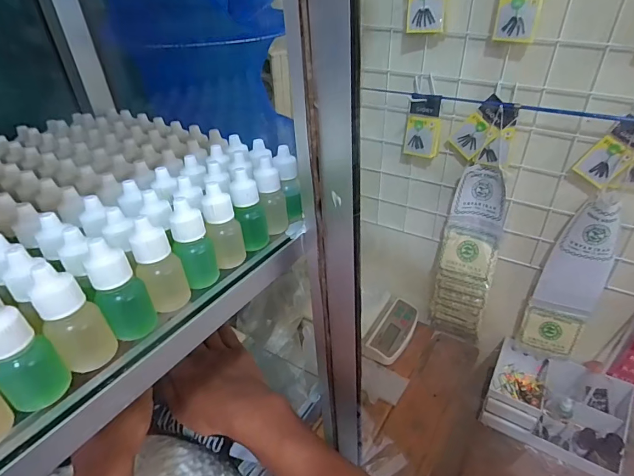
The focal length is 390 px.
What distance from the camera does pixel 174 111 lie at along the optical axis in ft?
1.259

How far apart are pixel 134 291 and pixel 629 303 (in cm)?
72.2

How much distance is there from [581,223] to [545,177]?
0.087 meters

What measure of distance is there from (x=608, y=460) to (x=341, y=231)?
0.717 metres

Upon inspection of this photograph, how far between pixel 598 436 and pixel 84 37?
0.918 metres

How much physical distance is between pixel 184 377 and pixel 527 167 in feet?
1.822

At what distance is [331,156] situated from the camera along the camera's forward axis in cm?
23.8

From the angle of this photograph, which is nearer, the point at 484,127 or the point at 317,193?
the point at 317,193

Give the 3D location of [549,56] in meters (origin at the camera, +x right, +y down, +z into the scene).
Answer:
(0.315, -0.245, 0.505)

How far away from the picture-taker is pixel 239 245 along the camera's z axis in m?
0.268

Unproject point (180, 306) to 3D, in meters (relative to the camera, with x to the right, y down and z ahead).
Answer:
(-0.080, 0.040, 0.239)

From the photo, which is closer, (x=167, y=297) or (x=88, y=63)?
(x=167, y=297)

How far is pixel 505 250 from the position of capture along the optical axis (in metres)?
0.684

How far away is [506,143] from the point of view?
1.884 ft

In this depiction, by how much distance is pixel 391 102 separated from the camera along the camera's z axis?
646 mm

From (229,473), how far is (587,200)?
0.635m

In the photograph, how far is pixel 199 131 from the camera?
33.2 cm

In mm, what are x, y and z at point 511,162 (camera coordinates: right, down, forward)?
(306, -118, 591)

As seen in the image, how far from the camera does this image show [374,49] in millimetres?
612

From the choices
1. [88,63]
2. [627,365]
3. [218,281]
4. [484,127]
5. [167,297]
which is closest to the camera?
[167,297]

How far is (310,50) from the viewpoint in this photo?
214 mm

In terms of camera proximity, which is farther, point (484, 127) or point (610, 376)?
point (610, 376)

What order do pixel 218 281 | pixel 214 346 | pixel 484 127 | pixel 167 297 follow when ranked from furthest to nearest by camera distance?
pixel 484 127 → pixel 214 346 → pixel 218 281 → pixel 167 297
